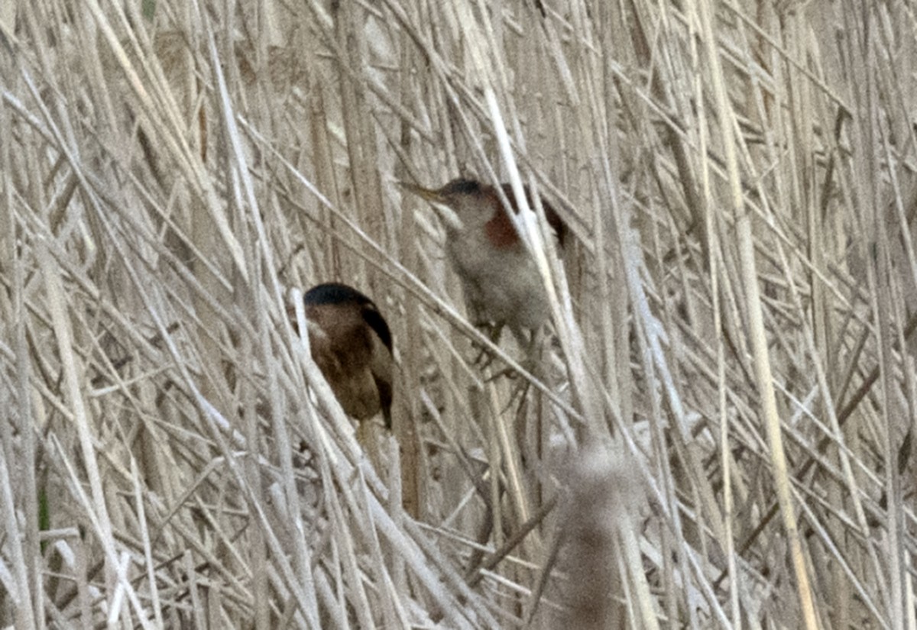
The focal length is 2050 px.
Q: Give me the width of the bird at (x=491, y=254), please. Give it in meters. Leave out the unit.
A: 0.1
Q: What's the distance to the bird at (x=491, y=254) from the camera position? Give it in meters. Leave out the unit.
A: 1.8
